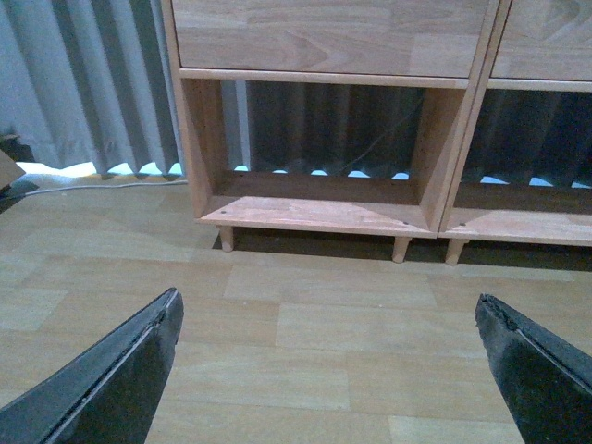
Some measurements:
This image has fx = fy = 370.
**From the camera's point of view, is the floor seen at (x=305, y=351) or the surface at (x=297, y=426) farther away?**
the floor seen at (x=305, y=351)

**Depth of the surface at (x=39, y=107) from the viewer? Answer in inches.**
approximately 45.9 in

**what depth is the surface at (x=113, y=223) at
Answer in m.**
approximately 1.069 m

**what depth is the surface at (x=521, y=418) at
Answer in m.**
approximately 0.085 m

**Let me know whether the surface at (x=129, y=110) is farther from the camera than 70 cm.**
yes

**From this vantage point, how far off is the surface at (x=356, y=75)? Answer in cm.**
approximately 69.1 cm

